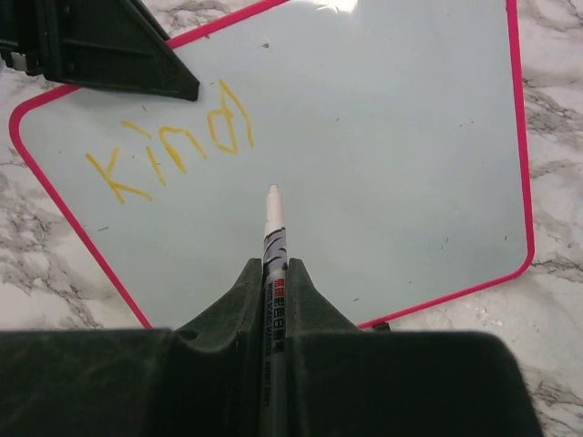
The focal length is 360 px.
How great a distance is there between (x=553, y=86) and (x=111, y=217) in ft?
1.48

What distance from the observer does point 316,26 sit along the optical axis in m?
0.23

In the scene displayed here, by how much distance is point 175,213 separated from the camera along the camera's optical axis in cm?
27.6

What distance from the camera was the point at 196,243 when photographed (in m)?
0.29

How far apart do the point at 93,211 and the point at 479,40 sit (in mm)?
304

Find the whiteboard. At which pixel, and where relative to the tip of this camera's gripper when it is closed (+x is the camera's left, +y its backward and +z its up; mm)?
(364, 154), offset (-59, -119, 69)

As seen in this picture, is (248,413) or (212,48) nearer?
(248,413)

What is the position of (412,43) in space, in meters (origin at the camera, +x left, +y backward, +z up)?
(-0.080, -0.239, 0.119)

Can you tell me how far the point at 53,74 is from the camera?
0.20m

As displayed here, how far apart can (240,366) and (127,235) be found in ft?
0.77

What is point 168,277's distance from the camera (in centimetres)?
29.8

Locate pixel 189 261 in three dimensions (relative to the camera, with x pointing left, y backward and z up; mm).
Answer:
(85, -293, -34)

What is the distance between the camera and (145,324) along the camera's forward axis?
0.32 meters

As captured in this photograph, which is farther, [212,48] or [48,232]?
[48,232]

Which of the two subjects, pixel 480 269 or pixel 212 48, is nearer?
pixel 212 48

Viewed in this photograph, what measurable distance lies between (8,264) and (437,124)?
0.52 meters

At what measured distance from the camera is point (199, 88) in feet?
0.79

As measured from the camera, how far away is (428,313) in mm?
348
